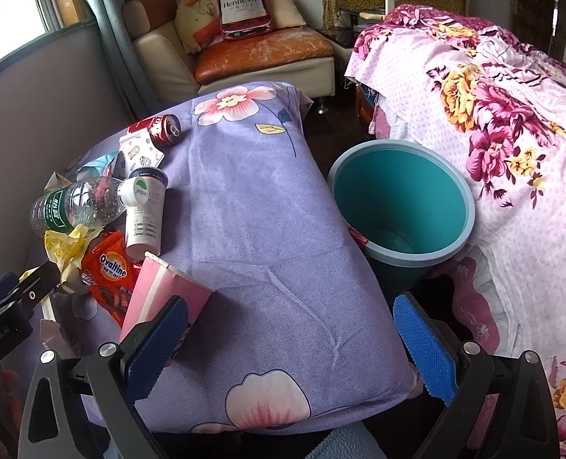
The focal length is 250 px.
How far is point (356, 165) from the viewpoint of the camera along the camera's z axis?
1.336 feet

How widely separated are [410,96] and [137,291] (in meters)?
0.591

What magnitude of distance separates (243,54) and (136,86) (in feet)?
1.631

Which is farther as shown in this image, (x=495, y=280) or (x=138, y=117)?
(x=138, y=117)

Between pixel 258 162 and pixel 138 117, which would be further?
pixel 138 117

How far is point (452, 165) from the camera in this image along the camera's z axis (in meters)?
0.344

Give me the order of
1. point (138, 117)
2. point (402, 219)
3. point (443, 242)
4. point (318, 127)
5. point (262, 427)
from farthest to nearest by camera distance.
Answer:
1. point (318, 127)
2. point (138, 117)
3. point (402, 219)
4. point (443, 242)
5. point (262, 427)

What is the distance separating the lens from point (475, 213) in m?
0.318

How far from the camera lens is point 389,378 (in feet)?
0.550

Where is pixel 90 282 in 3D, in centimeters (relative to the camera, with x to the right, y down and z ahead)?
(-19.3, 5.4, 19.2)

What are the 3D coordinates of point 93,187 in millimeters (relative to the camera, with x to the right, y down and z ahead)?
(-223, -48, 230)

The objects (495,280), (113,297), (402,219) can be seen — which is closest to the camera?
(113,297)

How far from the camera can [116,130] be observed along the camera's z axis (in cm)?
87.0

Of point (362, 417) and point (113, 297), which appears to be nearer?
point (362, 417)

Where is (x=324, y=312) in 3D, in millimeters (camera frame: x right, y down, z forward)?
(35, 73, 208)

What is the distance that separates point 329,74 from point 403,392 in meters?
1.216

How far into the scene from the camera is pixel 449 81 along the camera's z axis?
0.325m

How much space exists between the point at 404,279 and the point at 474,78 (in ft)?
1.310

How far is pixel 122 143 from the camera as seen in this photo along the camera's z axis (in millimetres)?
363

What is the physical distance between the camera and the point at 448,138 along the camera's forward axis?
0.374m

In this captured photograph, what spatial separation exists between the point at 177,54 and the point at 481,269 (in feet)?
4.143

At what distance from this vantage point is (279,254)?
0.248 metres

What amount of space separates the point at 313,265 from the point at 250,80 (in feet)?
3.337
